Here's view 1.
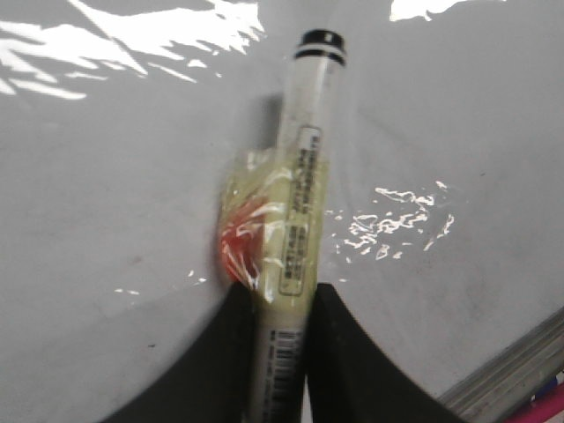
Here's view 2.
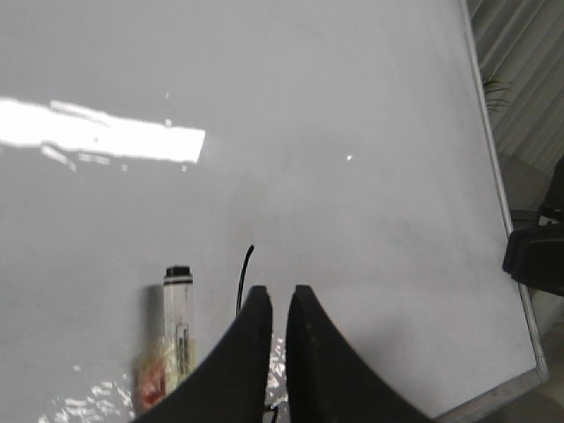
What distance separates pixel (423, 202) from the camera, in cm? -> ~44.3 centimeters
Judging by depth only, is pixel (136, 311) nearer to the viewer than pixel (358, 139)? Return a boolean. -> True
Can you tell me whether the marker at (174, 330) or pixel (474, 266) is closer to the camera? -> The marker at (174, 330)
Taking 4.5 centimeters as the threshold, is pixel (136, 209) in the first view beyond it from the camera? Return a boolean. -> True
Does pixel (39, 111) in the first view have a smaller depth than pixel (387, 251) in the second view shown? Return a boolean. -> True
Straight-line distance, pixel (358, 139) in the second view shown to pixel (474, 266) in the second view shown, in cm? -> ~20.1 centimeters
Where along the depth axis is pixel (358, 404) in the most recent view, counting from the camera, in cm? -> ~6.6 centimeters
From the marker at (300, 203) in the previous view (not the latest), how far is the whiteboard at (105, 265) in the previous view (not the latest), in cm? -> ~5.0 centimeters
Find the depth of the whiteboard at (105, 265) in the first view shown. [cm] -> ~10.6 centimeters
